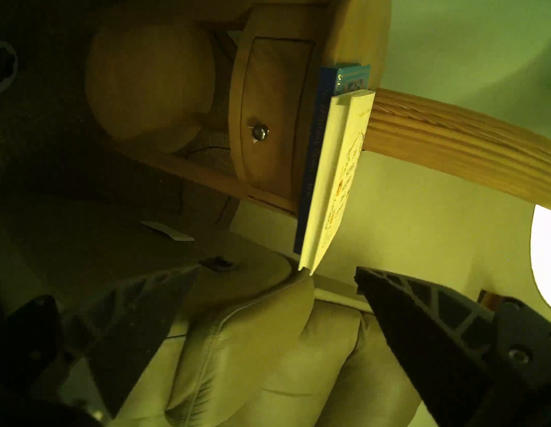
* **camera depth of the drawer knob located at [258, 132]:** 0.29 m
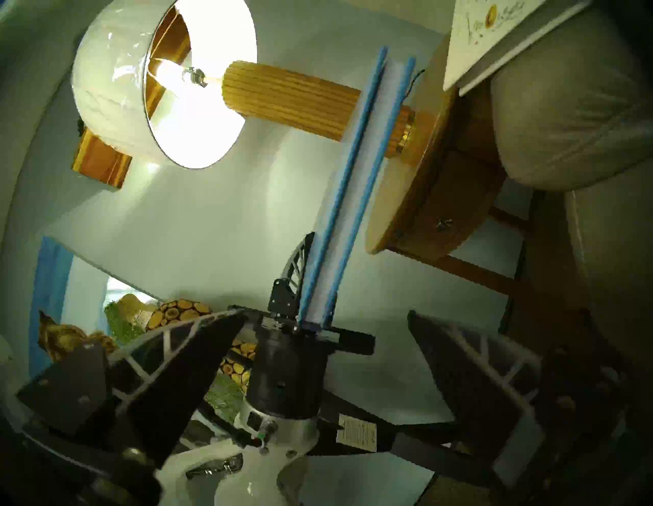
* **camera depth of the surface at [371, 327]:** 0.86 m
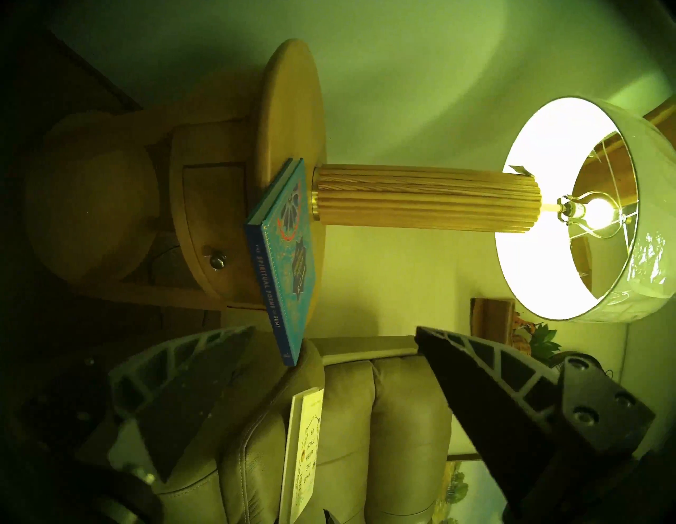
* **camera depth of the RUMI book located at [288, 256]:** 0.26 m
